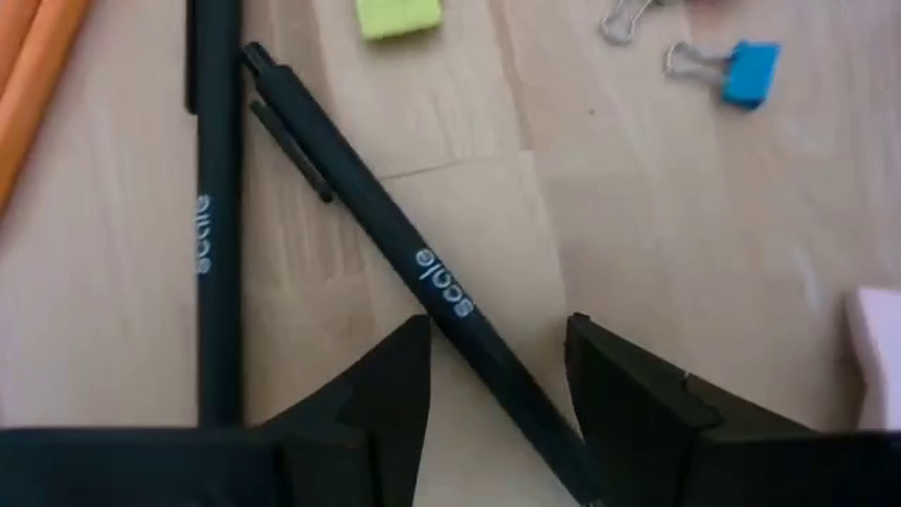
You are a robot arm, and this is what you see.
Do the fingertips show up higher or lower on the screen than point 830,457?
Higher

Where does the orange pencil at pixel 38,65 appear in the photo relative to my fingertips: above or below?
Above

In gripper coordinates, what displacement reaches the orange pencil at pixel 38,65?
11.1 cm to the left / 6.1 cm up / 2.3 cm forward

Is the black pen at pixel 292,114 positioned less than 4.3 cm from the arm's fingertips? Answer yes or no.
No

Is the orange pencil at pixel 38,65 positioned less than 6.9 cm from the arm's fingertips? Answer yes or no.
No

